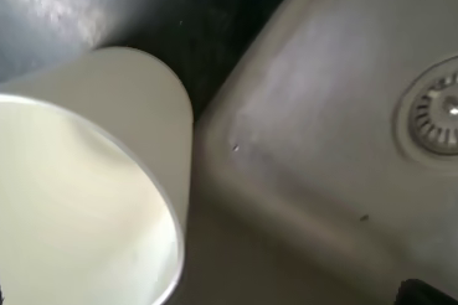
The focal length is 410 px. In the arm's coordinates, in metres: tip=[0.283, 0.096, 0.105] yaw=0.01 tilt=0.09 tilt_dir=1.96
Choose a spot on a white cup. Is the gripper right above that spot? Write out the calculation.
White cup: at (3, 195)
Spot straight below the gripper: (220, 110)
Gap right in the image ≈ -0.072 m
Gap up in the image ≈ -0.006 m
Image right, in the arm's axes = (cos(yaw), sin(yaw)) = (cos(0.01), sin(0.01)) = (1.000, 0.010)
Image up, in the arm's axes = (-sin(yaw), cos(yaw)) = (-0.010, 1.000)
Move = gap right · image right + gap up · image up = -0.072 · (1.000, 0.010) + (-0.006) · (-0.010, 1.000) = (-0.072, -0.007) m
Goal = tip + move = (0.283, 0.096) + (-0.072, -0.007) = (0.211, 0.089) m
Distance to move = √((-0.072)² + (-0.007)²) = 0.072 m
Lined up (within 0.02 m)? 0.072 ≥ 0.02, so no
